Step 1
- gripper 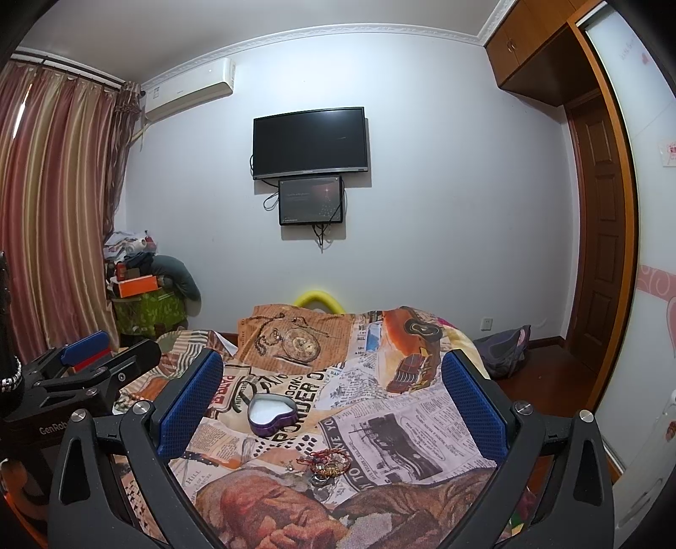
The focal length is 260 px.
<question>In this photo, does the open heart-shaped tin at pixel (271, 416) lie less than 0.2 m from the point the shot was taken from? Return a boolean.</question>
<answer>False</answer>
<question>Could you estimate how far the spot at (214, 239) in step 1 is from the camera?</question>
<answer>1.72 m.</answer>
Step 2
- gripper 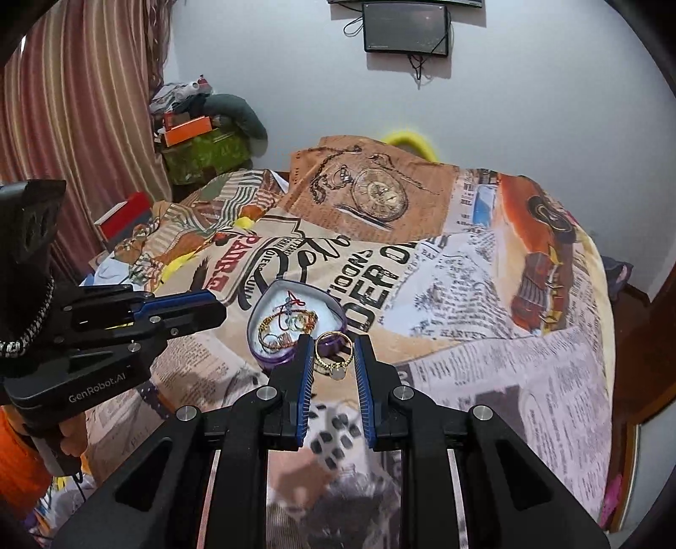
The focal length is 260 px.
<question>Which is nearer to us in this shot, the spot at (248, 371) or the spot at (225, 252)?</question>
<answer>The spot at (248, 371).</answer>
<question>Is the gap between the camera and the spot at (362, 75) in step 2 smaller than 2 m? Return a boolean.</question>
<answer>True</answer>
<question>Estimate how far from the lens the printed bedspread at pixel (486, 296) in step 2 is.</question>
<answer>0.27 m.</answer>
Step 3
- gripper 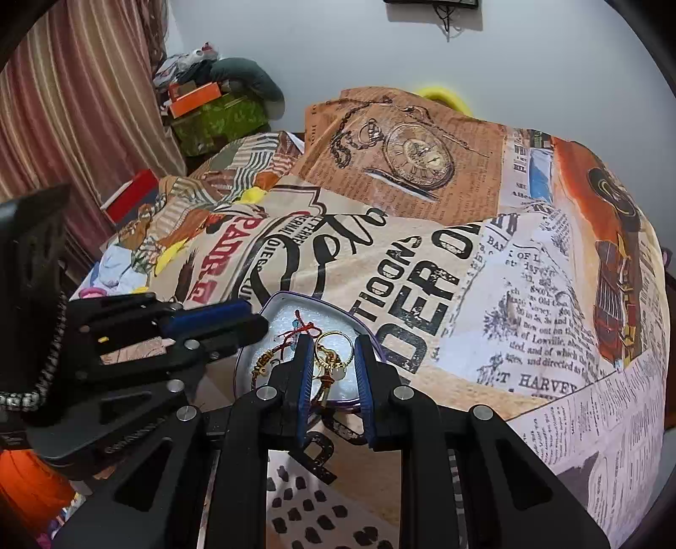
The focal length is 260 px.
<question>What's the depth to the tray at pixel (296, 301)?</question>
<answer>0.19 m.</answer>
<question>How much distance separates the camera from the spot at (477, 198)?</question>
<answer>0.36 m.</answer>
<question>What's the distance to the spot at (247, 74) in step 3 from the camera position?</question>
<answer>1.03 m.</answer>
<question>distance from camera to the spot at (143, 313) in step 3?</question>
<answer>0.12 m.</answer>
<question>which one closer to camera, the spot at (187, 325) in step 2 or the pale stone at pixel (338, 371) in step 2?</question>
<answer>The spot at (187, 325) in step 2.</answer>
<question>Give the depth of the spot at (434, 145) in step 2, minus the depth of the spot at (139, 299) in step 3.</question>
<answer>1.00 m.</answer>
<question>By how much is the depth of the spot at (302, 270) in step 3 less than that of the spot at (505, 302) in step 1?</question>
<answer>1.35 m.</answer>
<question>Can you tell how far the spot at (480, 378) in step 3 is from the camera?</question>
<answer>0.15 m.</answer>
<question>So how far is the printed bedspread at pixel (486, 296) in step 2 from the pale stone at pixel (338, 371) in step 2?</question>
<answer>0.20 m.</answer>
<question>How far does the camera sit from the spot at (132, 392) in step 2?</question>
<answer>0.21 m.</answer>
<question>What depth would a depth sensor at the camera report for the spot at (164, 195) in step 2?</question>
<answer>1.46 m.</answer>
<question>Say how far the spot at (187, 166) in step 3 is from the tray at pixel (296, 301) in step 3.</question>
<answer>1.74 m.</answer>
